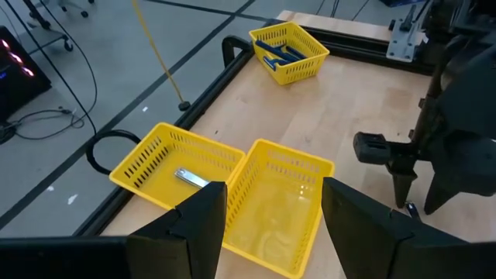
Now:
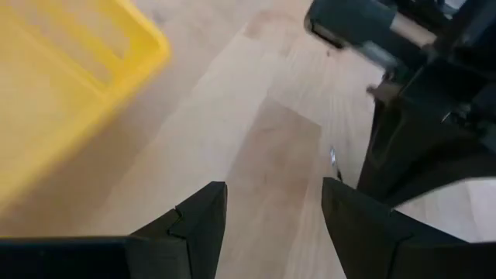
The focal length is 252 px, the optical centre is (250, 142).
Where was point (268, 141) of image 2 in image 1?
[371, 191]
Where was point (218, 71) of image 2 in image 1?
[340, 161]
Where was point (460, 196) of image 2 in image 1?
out of view
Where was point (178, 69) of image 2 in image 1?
hidden
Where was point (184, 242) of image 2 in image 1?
on the gripper
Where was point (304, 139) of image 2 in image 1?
[390, 188]
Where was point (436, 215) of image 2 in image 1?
[485, 223]
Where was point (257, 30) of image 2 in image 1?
[353, 131]
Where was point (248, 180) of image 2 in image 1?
hidden
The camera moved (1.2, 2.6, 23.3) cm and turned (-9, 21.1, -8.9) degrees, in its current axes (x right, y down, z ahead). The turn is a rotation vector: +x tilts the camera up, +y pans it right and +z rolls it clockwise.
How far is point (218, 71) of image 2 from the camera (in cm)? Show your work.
In image 1: (340, 161)
Lens distortion: small
Without the rotation = (340, 161) rotated by (9, -21.1, 8.9) degrees = (243, 127)
Parallax in y = 127 - 71 = 56 px
Pixels from centre = 127 - 142 = -15 px
Depth = (focal length * move down - pixels from centre * move ahead) / parallax = (252 * 2.6 - (-15) * 23.3) / 56 = (655.2 - (-349.5)) / 56 = 1004.7 / 56 = 17.9 cm
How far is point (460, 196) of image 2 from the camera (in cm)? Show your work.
In image 1: out of view, so can't triangulate
Depth by eye ~ 20.0 cm
